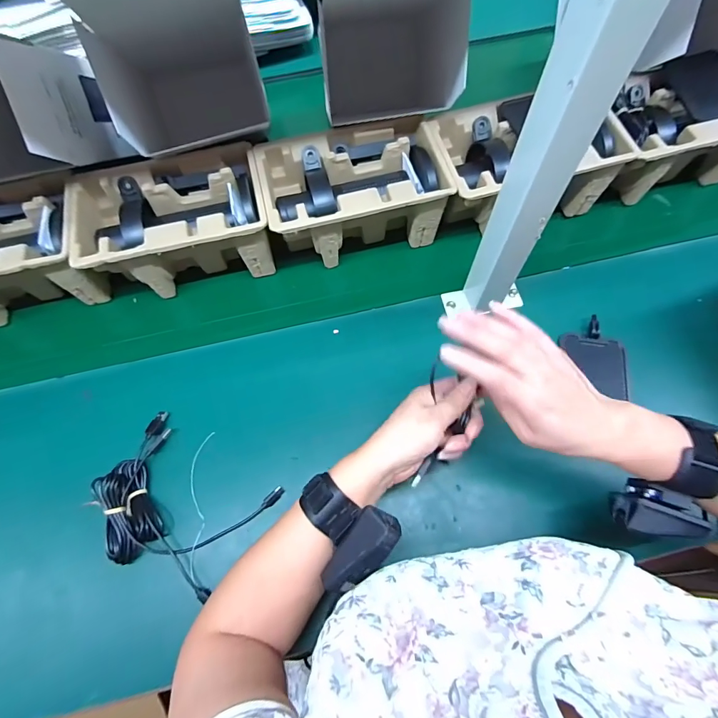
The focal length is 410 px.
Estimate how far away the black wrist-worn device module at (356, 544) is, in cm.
31.2
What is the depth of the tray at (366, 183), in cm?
53.4
